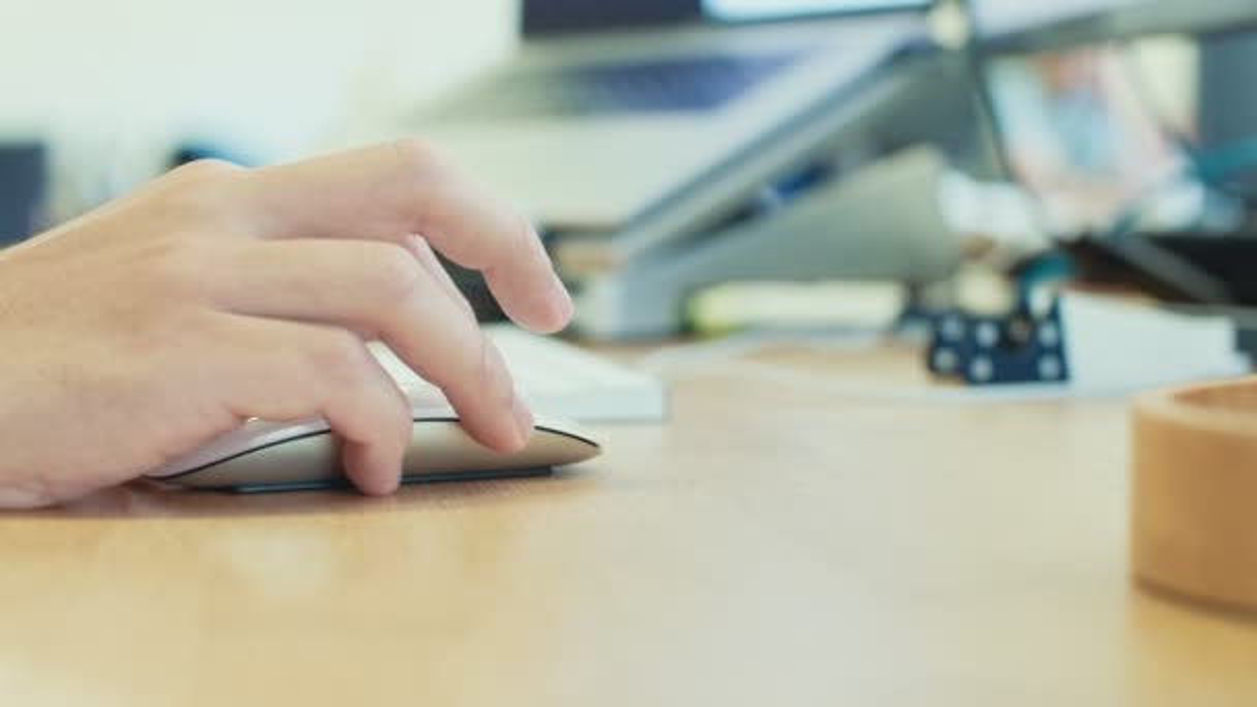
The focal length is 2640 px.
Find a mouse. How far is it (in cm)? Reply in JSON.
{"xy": [321, 457], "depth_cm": 64.0}
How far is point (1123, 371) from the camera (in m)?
0.865
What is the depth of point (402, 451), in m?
0.633
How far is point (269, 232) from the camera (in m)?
0.633
